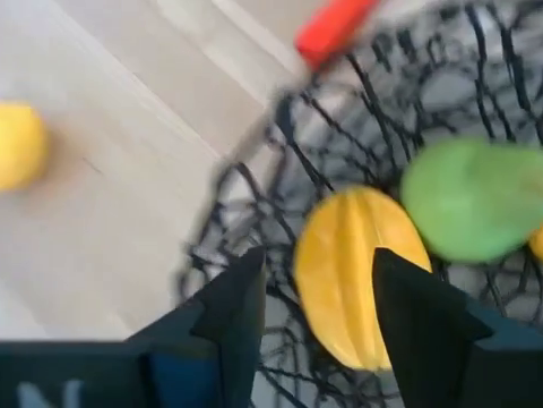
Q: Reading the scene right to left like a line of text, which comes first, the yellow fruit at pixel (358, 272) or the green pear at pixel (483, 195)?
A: the green pear
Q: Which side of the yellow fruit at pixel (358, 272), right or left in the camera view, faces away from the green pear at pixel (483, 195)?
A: left
